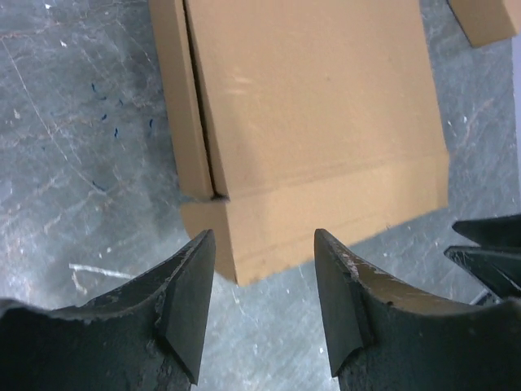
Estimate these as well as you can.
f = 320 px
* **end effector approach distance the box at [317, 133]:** 4 in
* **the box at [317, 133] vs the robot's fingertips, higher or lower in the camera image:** higher
